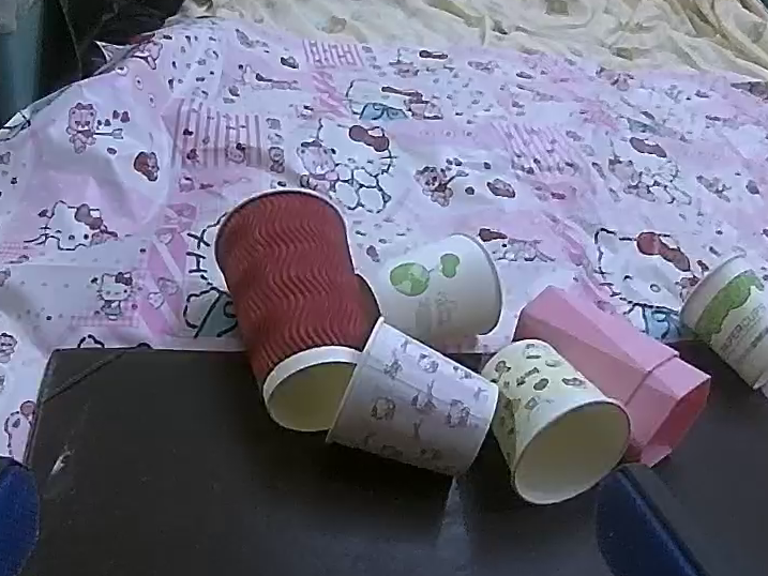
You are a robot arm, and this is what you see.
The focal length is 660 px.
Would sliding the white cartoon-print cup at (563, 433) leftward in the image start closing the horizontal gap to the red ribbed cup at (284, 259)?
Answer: yes
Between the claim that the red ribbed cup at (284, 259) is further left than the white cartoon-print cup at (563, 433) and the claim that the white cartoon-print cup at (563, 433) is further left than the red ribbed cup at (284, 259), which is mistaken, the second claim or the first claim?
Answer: the second claim
